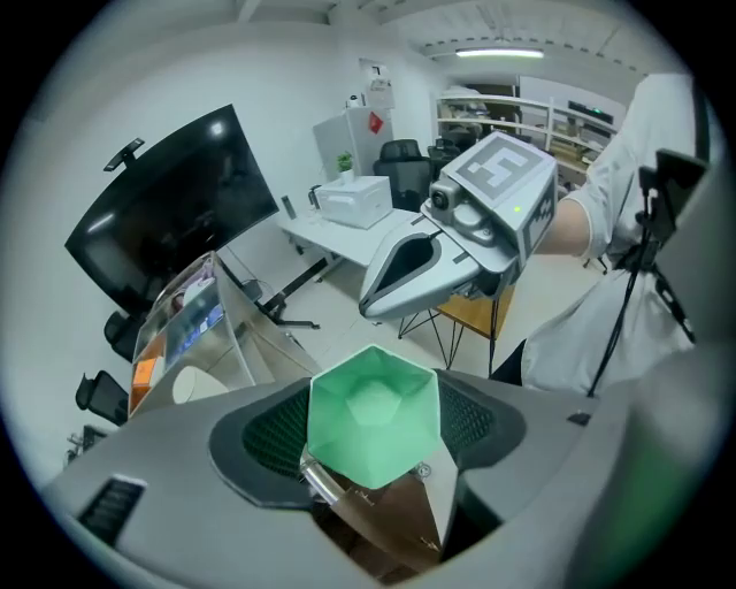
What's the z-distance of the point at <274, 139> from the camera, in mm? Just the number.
1072

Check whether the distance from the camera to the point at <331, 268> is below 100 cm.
No.

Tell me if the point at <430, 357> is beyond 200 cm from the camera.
No.

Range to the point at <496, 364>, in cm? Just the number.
105.2

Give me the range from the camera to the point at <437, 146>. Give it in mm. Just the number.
1967

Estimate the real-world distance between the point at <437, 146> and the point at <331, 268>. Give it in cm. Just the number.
228.4

